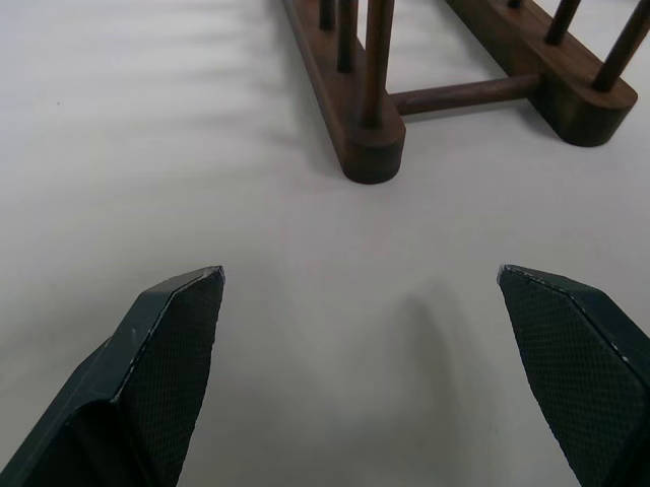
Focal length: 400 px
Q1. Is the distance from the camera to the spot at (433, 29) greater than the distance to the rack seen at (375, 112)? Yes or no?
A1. yes

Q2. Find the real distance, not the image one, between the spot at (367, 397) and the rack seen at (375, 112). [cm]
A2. 9.4 centimeters

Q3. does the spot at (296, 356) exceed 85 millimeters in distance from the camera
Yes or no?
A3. yes

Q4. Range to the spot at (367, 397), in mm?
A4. 106 millimeters

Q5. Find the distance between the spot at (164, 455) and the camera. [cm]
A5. 6.6 centimeters

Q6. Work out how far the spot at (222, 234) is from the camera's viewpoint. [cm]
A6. 13.8 centimeters

